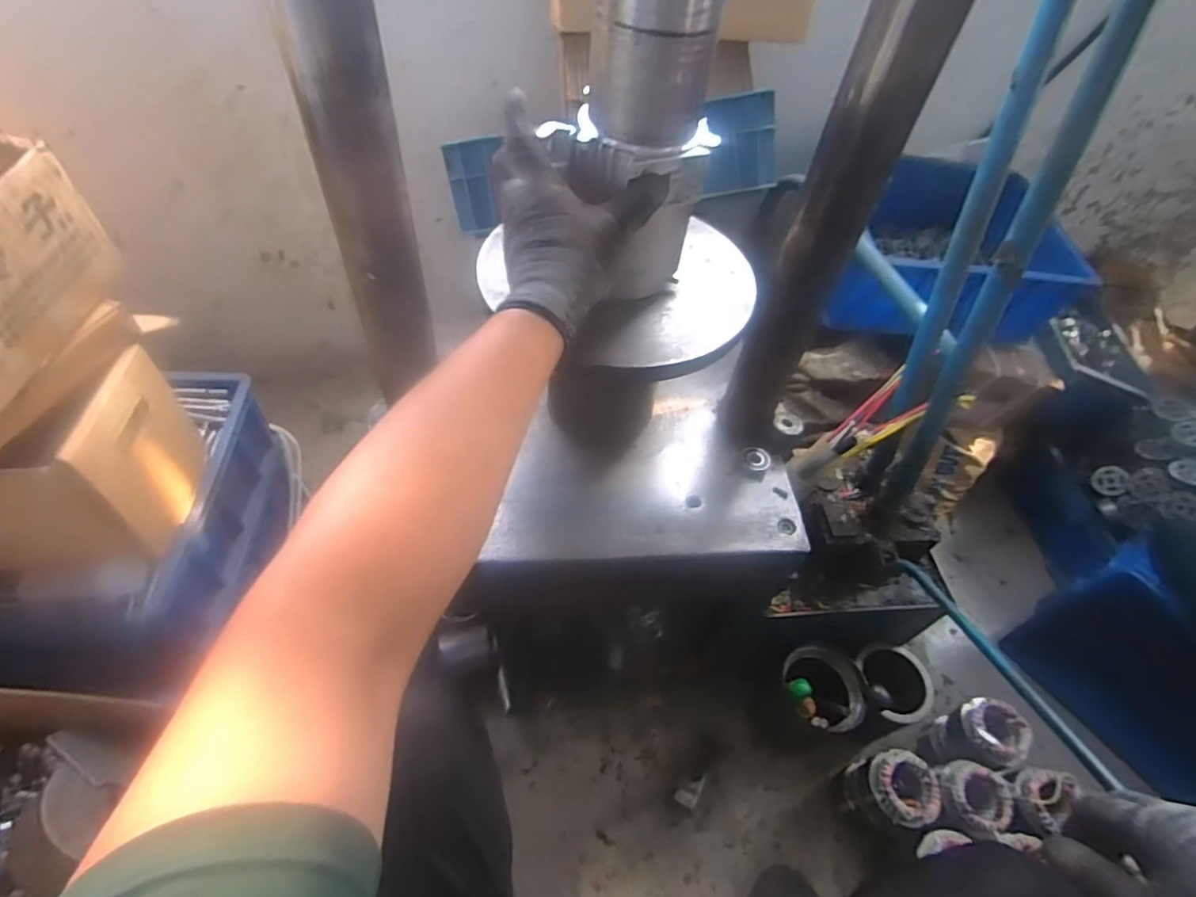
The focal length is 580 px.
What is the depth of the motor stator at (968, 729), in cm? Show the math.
Edge pixels: (919, 737), (1030, 749)
Actual size ≈ 16.4 cm
Size in the image = √((1030 - 919)² + (749 - 737)²) = 112 px
Distance from the camera = focal length × actual size / size in the image = 580 × 16.4 / 112 = 84.9 cm
